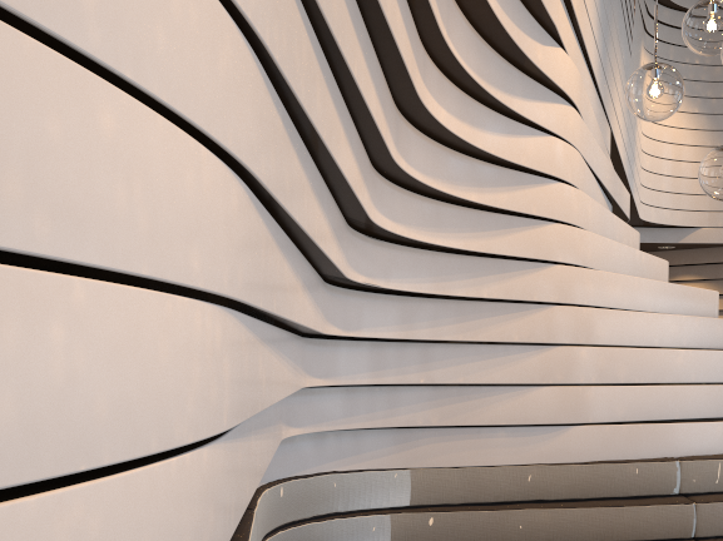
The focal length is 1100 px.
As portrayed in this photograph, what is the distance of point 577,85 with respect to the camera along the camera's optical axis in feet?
16.9

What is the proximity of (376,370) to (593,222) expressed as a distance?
1.66m

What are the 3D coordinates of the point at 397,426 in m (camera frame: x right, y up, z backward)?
(0.15, -0.64, -4.53)

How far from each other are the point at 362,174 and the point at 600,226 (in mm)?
2734

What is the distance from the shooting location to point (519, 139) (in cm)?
459

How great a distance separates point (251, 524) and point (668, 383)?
371cm

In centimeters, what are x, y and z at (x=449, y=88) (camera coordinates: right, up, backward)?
(30, 62, -392)

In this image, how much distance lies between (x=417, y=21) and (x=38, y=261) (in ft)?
8.18

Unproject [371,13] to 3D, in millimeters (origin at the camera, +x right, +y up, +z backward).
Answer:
(22, 593, -2643)

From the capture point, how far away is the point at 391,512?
4509 mm

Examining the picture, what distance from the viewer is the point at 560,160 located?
194 inches

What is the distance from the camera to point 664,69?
327 centimetres

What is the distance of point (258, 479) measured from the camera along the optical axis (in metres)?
2.37

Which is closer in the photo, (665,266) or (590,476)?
(590,476)

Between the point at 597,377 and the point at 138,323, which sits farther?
the point at 597,377

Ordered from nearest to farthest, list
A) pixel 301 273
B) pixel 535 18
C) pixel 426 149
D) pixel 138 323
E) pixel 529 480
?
1. pixel 138 323
2. pixel 301 273
3. pixel 426 149
4. pixel 535 18
5. pixel 529 480

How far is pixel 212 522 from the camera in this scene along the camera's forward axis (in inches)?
56.0

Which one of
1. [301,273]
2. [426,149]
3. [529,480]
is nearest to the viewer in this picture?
[301,273]

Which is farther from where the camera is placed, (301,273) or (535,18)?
(535,18)

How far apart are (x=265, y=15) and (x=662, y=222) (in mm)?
11320

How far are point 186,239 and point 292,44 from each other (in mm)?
694

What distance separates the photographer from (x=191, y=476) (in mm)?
1282

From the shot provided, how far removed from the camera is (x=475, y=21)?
3922 millimetres
